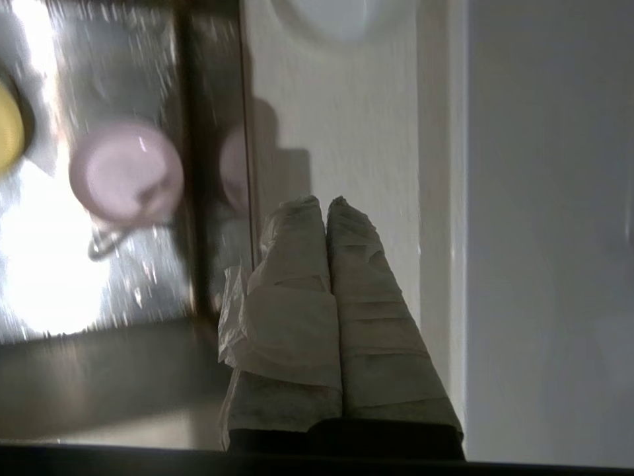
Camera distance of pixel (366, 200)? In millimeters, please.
Roughly 389 mm.
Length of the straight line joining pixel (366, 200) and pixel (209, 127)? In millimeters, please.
Roughly 182 mm.
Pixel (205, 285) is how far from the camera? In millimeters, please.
Roughly 514 mm.
